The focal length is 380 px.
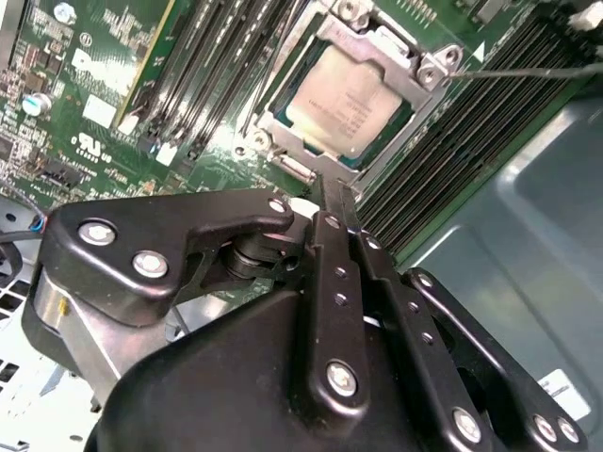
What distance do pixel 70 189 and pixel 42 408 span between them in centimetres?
10.8

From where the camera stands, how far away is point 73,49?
16.5cm

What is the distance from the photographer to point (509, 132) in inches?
7.38

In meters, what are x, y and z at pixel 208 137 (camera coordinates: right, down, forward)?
(-0.045, -0.043, 0.186)

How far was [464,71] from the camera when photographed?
17.3cm

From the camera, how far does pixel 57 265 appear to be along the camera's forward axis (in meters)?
0.066

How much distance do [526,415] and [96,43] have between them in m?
0.203

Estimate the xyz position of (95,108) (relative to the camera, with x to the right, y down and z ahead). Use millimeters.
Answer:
(-99, -56, 179)

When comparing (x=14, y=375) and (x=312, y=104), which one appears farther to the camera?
(x=14, y=375)

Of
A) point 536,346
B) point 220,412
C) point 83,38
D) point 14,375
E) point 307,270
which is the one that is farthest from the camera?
point 14,375

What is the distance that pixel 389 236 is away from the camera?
0.217 meters

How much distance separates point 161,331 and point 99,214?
0.087ft

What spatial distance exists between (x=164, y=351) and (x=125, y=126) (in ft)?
0.430

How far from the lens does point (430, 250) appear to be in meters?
0.217

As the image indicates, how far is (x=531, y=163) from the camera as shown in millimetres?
189

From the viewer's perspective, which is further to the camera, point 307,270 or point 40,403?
point 40,403

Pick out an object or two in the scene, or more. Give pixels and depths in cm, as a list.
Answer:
- cpu (344,109): 17.3 cm

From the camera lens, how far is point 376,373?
0.078 metres
